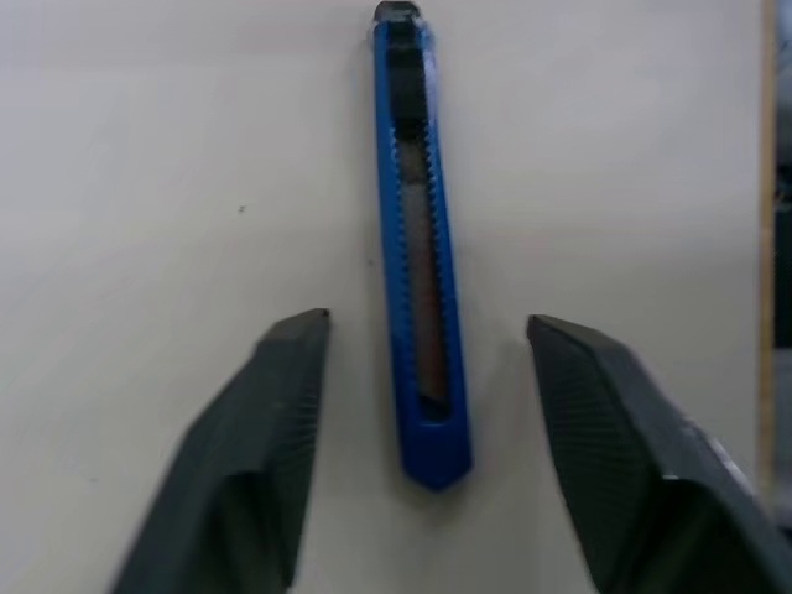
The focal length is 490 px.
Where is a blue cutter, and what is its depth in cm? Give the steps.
Pixel: (413, 219)
Endpoints: (382, 248), (449, 242)
Apparent span = √((449 - 382)² + (248 - 242)²) = 67 px
True span ≈ 1.4 cm
Depth = focal length · true span / apparent span = 490 · 1.4 / 67 = 10.2 cm
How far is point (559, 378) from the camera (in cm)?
8.5
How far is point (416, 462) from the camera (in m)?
0.09
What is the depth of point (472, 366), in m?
0.10
